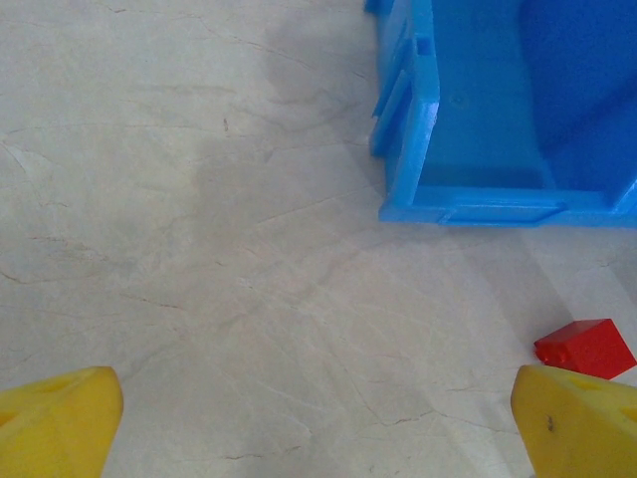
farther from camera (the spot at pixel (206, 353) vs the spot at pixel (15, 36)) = spot at pixel (15, 36)
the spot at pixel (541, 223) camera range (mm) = 266
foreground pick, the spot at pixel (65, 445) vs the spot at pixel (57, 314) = spot at pixel (65, 445)
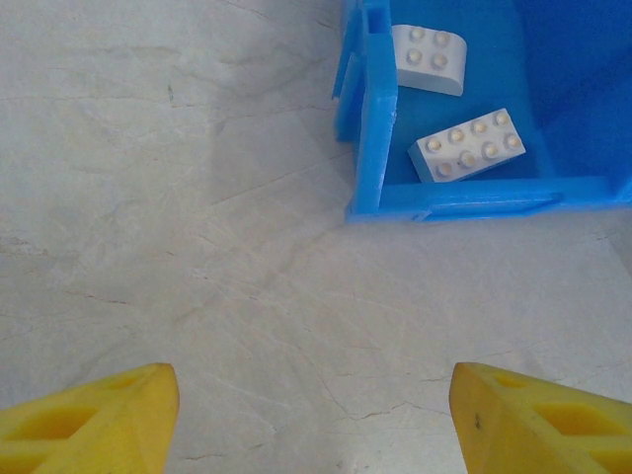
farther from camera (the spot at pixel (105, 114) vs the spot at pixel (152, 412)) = spot at pixel (105, 114)
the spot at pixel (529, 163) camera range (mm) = 260
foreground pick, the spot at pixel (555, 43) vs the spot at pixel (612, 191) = spot at pixel (612, 191)
